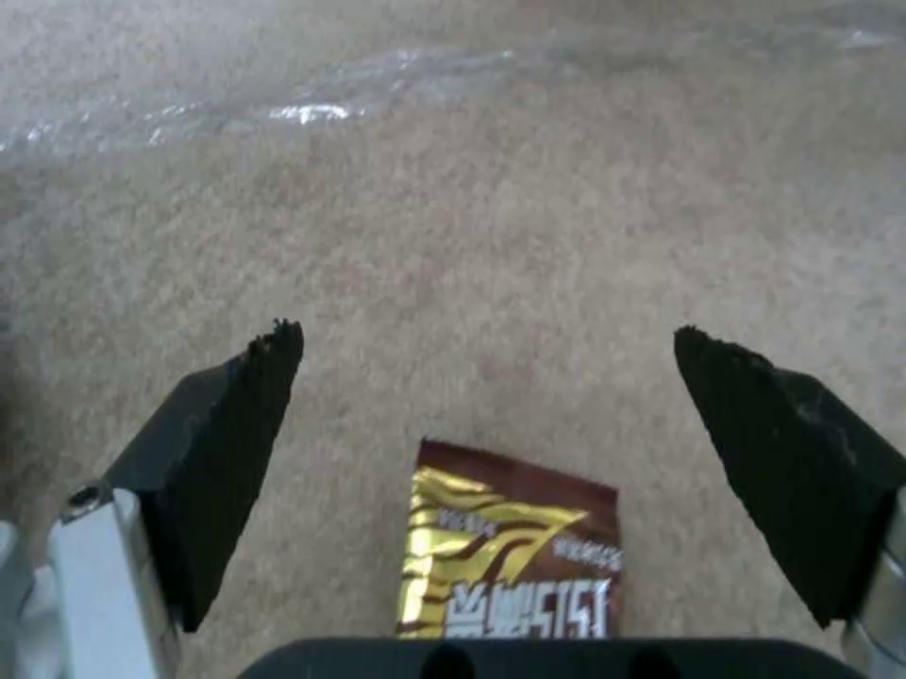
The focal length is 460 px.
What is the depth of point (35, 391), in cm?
21.8
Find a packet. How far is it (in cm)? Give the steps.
Pixel: (514, 554)
Endpoints: (407, 538), (622, 558)
Apparent size = √((622 - 407)² + (558 - 538)²) = 216 px
True size ≈ 7.7 cm
Distance from the camera = focal length × true size / apparent size = 460 × 7.7 / 216 = 16.4 cm
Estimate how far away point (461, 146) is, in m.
0.28
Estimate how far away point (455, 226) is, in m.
0.25
